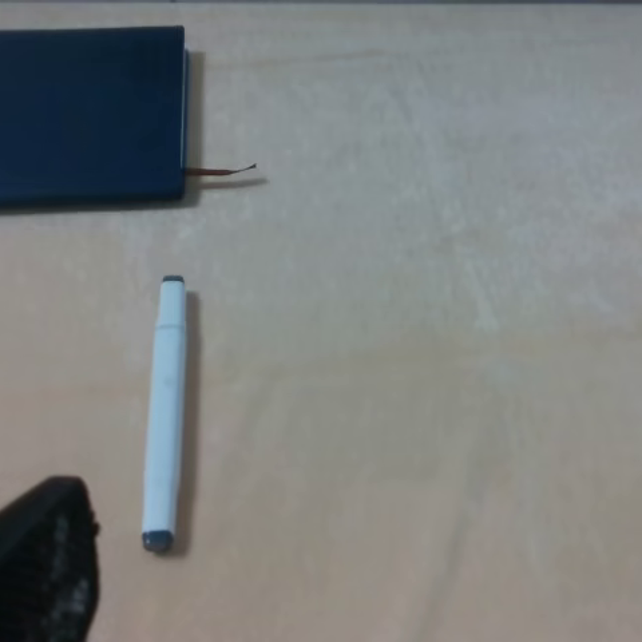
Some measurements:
How far in front of the end effector tip, along its axis, is the pen at column 170, row 331? Use m.
Approx. 0.29 m.

Sideways adjustment for the pen at column 170, row 331? Use m.
Approximately 0.11 m left.

